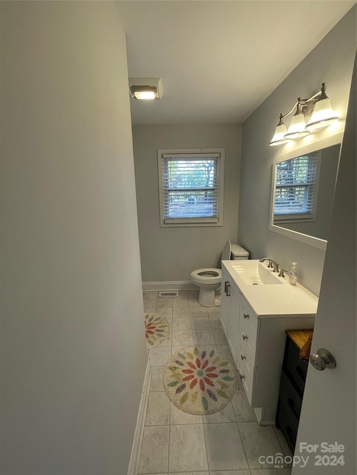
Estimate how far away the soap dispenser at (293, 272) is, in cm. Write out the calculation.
Opposite edges: (294, 262), (292, 285)
Actual size: about 18.2 cm
Size in the image = sqrt((294 - 292)^2 + (285 - 262)^2) = 23 px
Focal length: about 190 px
Distance = focal length * actual size / size in the image = 190 * 18.2 / 23 = 150.3 cm
